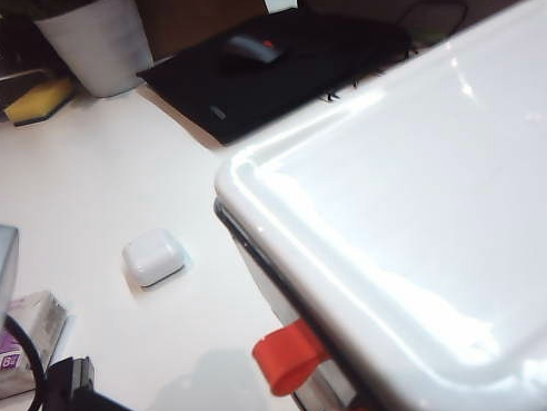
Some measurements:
**quick q: the white pot at (99, 40) or the mouse, which is smaller in real life?**
The mouse.

**in this photo, which way does the mouse have to slide to end up at the white pot at (99, 40): right or left?**
Left.

